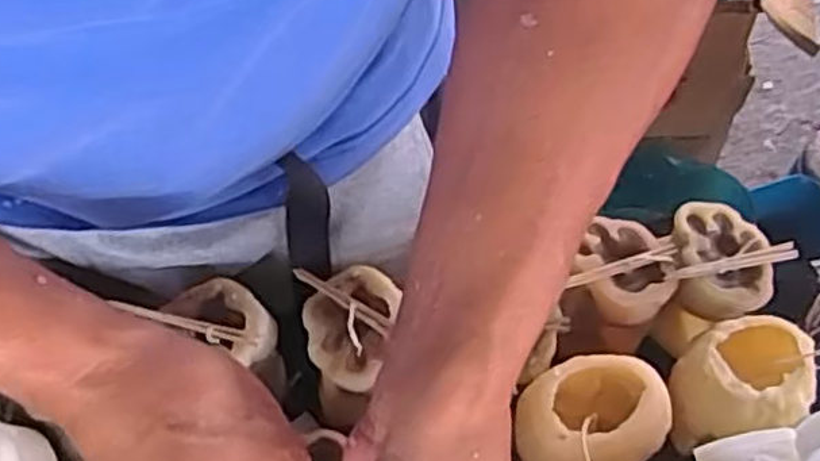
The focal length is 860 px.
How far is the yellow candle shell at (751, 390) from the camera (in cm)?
48.4
